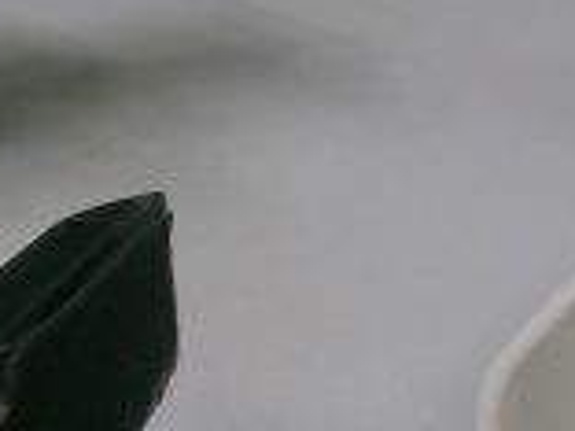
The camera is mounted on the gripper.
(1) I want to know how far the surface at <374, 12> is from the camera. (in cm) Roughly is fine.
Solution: 43 centimeters
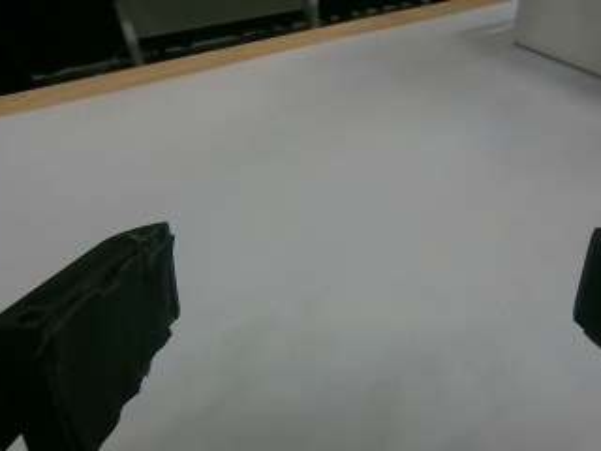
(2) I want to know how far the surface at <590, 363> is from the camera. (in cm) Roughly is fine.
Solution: 16 centimeters
